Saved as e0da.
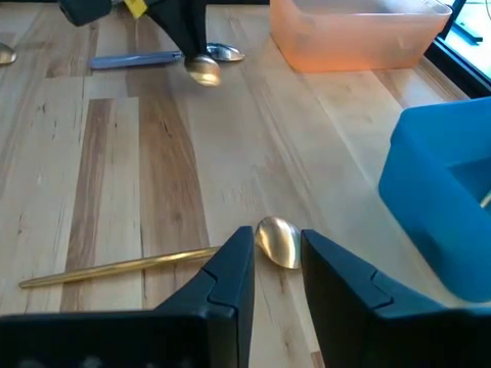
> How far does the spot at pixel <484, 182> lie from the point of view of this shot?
0.279m.
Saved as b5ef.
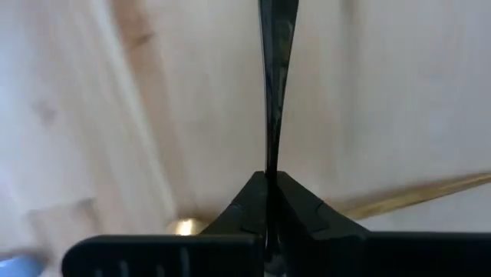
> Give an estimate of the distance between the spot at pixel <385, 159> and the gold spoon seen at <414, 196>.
0.027m.
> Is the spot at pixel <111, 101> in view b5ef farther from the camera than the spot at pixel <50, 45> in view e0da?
No.
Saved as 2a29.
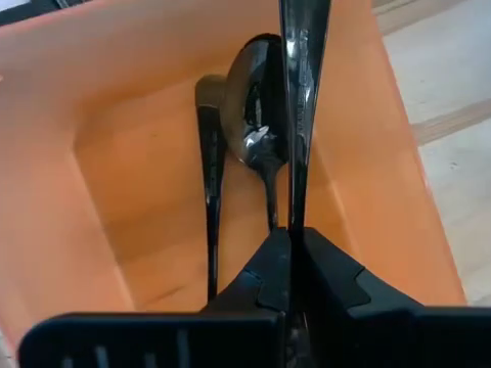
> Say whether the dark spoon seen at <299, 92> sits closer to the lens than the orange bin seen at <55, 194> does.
Yes.
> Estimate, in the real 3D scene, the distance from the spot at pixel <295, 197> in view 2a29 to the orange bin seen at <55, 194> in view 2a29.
0.118m.
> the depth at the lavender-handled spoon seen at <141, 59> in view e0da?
0.354m.
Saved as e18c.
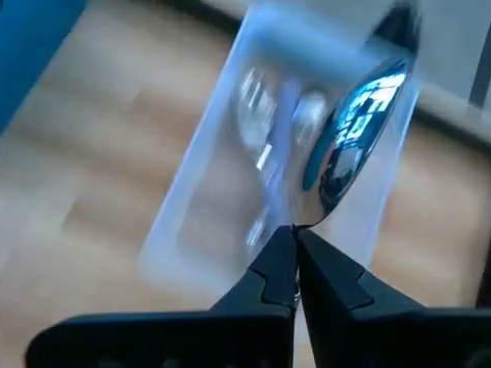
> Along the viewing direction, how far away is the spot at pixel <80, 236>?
0.244m.
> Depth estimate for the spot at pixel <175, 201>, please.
0.254m.
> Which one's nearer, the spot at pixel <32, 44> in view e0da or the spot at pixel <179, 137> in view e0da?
The spot at pixel <179, 137> in view e0da.
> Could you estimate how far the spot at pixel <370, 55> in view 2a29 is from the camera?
0.164m.
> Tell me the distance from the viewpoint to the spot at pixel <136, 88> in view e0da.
0.326m.
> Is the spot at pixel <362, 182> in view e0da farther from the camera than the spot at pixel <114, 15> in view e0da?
No.
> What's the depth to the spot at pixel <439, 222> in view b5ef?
0.134m.
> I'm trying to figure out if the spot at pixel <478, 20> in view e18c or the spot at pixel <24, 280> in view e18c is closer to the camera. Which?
The spot at pixel <24, 280> in view e18c.
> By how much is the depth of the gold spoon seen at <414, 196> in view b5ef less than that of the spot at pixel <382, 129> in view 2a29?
0.034m.
